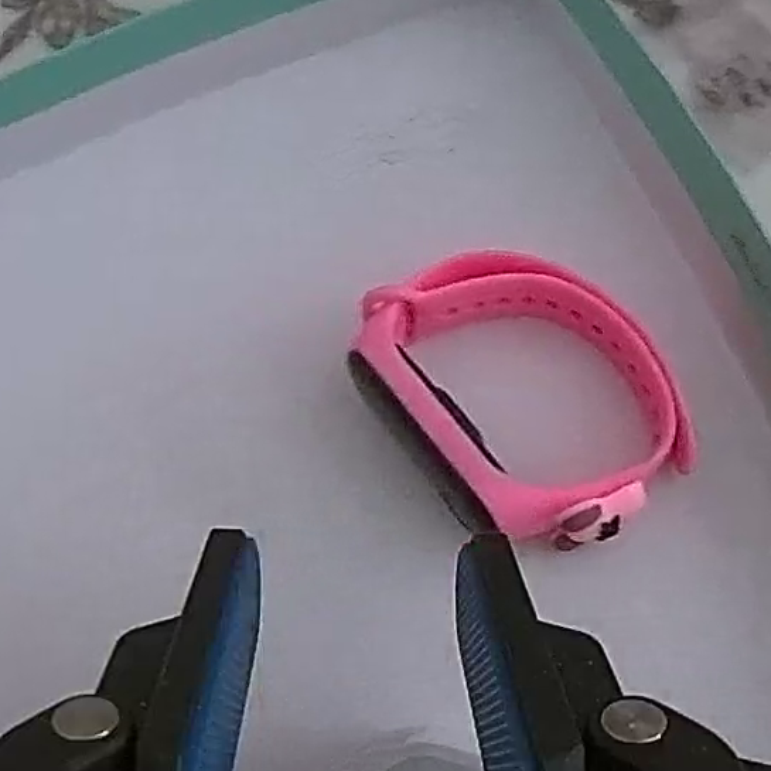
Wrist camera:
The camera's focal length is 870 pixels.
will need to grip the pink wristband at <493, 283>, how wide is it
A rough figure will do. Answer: 0.06 meters
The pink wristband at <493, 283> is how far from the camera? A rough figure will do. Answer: 0.17 meters
